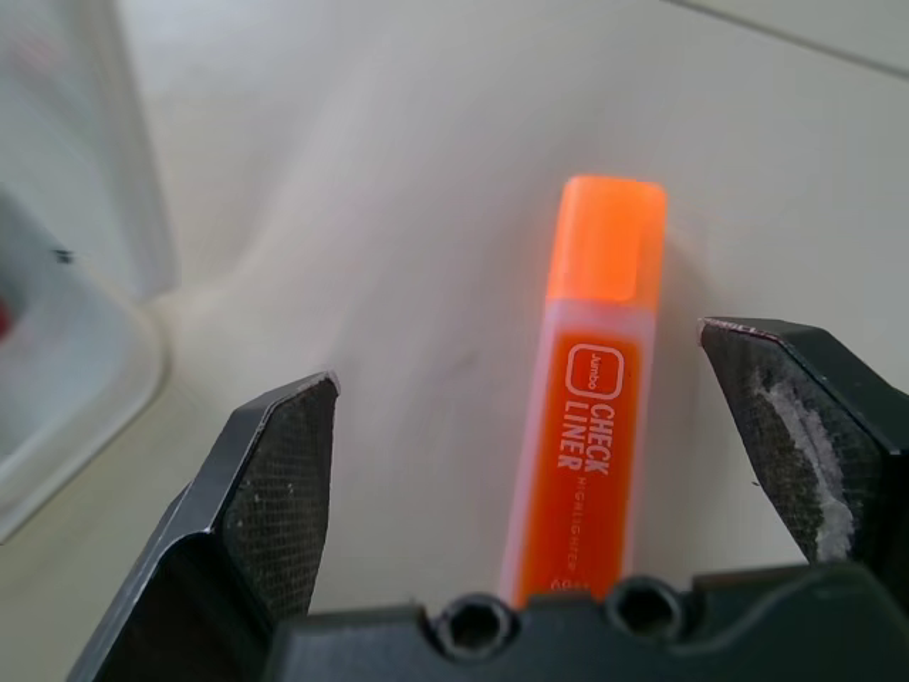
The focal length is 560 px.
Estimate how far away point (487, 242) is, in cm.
14.5
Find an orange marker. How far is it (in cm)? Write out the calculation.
Position in the image: (570, 533)
Edges: (533, 386), (645, 404)
Size in pixels = sqrt((645 - 533)**2 + (404 - 386)**2) = 113 px
Physical size ~ 2.2 cm
Distance = focal length * physical size / size in pixels = 560 * 2.2 / 113 = 10.9 cm
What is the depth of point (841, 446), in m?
0.065
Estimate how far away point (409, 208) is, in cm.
15.1
